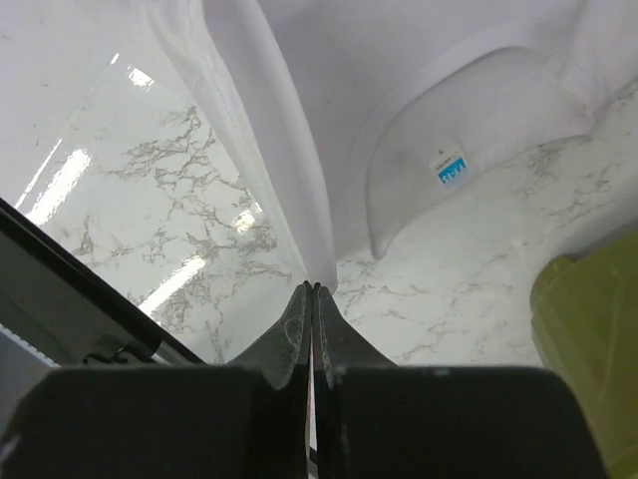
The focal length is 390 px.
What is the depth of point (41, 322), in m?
0.419
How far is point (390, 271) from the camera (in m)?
0.337
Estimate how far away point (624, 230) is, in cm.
29.3
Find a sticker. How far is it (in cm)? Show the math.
Pixel: (449, 165)
Opposite edges: (440, 149), (459, 179)
Apparent size = sqrt((459 - 440)^2 + (179 - 149)^2) = 36 px
Real size: about 2.7 cm
Distance = focal length * real size / apparent size = 390 * 2.7 / 36 = 29.2 cm
